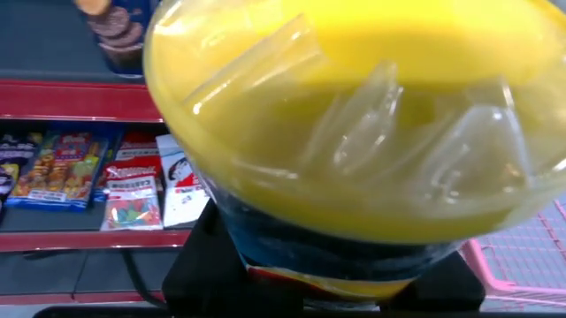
**If I'm looking through this camera, how far away is the surface at x=67, y=41? (Unit: centimeters) Number only.**
33.6

**How far away does the surface at x=23, y=202 sit from the point where this was shot? (Unit: centimeters) Number only.**
62.7

**Guess how far the surface at x=110, y=275 is from the lens. (Unit: centimeters) Number only.**
94.0

**nearer the camera? the surface at x=482, y=267 or the surface at x=31, y=299**
surface at x=482, y=267

